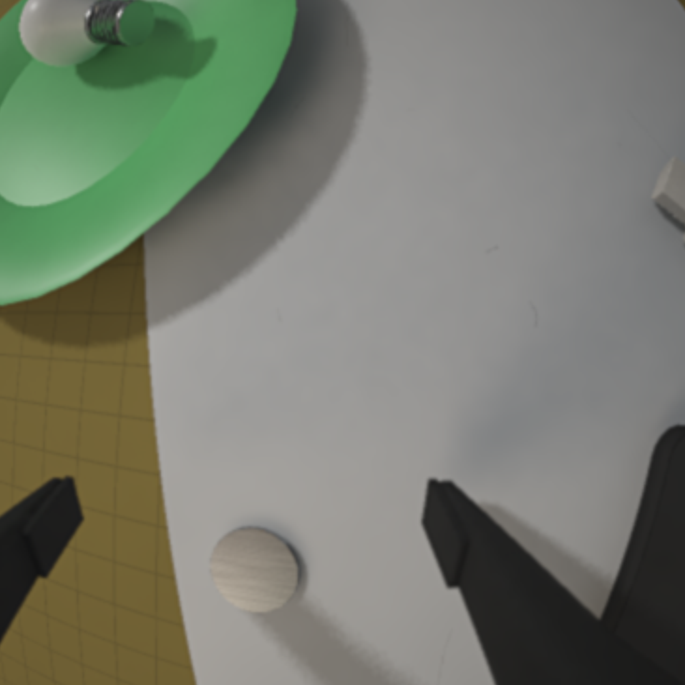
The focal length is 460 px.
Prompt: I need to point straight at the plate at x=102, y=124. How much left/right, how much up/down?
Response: The planar move that aligns the end effector with the plate at x=102, y=124 is 5.4 cm left and 9.4 cm up.

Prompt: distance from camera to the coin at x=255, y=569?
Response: The coin at x=255, y=569 is at a depth of 10.7 cm.

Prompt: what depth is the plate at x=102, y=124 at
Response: From where the picture was taken, the plate at x=102, y=124 is about 12.8 cm away.

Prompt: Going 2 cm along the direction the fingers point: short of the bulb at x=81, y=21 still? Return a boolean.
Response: True

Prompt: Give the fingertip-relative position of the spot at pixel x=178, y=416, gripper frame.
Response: My fingers reach the spot at pixel x=178, y=416 once I move 2.0 cm left, 0.8 cm up and 2.9 cm forward.

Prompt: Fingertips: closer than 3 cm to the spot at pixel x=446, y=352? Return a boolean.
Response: False

